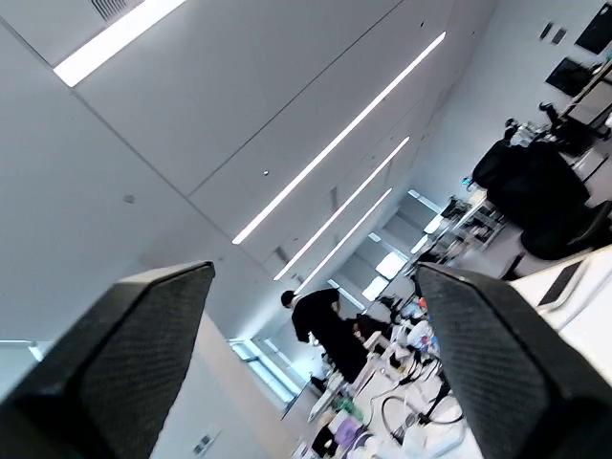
Can you tell how far pixel [400, 426] is from the camera?
Approx. 2.6 ft

What's the camera's distance to pixel [15, 29]?
Approx. 4.0 ft

Report the depth value at pixel [135, 142].
Approx. 6.2 ft

Range to pixel [56, 140]?
Approx. 5.2 ft

Pixel [45, 202] and pixel [585, 313]: which is further from the camera?
Pixel [45, 202]

